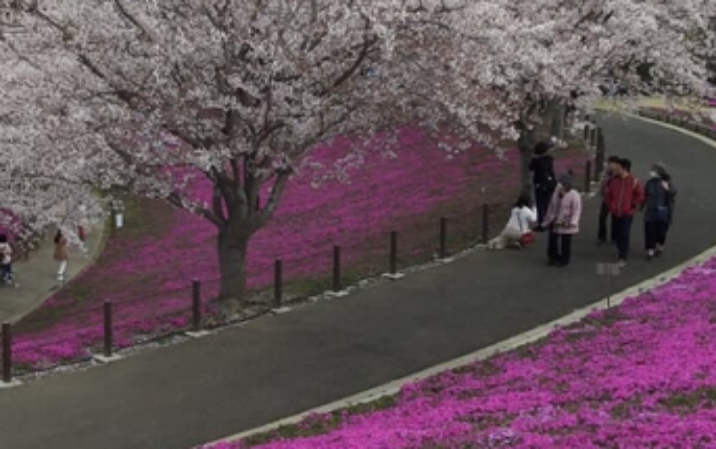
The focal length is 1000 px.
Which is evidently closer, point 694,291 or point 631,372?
point 631,372

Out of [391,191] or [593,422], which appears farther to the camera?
[391,191]

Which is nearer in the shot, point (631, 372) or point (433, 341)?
point (631, 372)

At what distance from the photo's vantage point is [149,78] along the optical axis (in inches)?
615

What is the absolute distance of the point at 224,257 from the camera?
56.9ft

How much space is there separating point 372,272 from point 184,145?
4.75 metres

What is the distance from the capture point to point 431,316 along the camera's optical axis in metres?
15.8

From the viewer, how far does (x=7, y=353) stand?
1365 centimetres

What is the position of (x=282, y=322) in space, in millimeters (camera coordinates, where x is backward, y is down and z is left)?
(-16002, 1571, 1212)

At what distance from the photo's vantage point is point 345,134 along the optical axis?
740 inches

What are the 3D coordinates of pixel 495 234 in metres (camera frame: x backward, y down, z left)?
(-21.92, 0.23, -2.90)

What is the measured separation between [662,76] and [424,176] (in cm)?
873

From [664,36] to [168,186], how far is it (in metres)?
14.6

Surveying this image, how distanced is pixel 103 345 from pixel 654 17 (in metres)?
15.4

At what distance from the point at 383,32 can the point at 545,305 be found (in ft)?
16.6

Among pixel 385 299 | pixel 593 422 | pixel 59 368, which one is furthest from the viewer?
pixel 385 299

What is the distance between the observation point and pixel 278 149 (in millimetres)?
16453

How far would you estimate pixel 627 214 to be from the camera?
17678 mm

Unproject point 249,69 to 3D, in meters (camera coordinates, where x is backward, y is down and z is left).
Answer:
(-14.94, -2.30, 1.63)

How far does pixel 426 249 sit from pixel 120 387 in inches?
354

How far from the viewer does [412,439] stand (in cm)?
916

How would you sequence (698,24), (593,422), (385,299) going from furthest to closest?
(698,24)
(385,299)
(593,422)

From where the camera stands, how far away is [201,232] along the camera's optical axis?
2998cm
